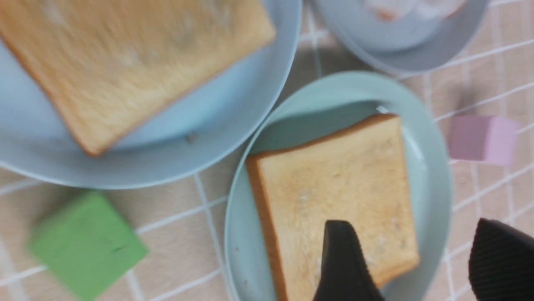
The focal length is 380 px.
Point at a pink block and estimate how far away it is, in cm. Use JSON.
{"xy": [482, 142], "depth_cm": 29.7}
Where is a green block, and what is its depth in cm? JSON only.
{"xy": [88, 246], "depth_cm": 16.4}
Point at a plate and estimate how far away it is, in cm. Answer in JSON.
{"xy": [349, 96], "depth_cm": 25.8}
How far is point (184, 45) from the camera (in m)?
0.192
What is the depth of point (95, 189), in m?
0.173
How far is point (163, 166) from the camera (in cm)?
19.7
